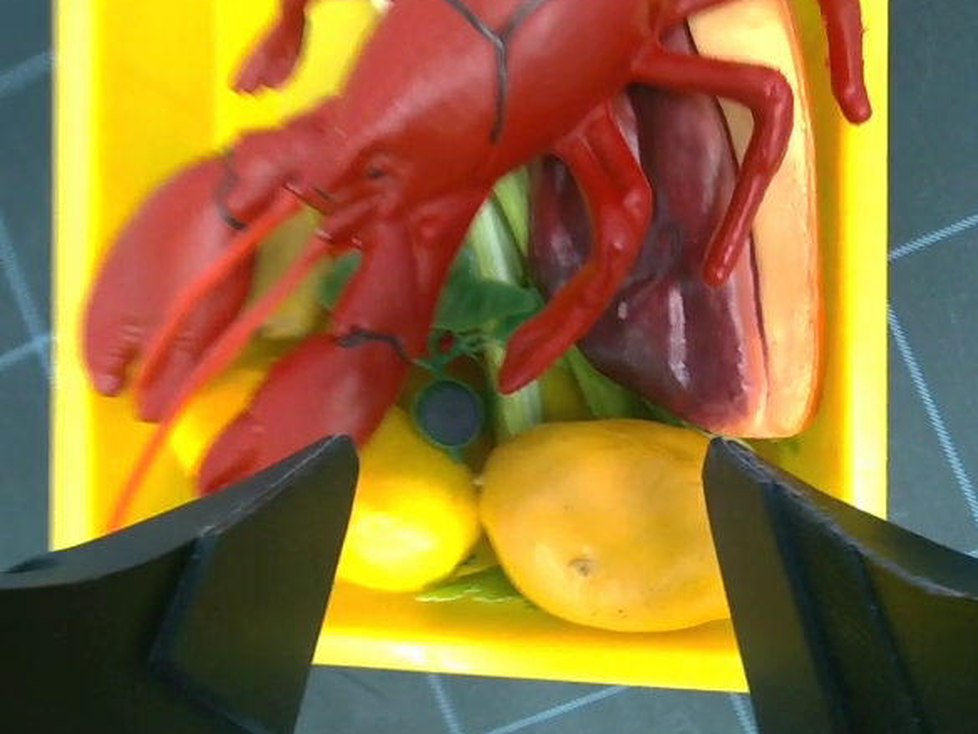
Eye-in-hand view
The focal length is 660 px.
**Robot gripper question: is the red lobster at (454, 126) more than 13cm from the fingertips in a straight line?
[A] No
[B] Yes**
A

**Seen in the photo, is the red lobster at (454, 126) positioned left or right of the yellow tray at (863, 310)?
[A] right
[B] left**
B

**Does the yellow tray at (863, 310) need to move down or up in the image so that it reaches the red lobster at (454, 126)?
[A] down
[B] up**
B

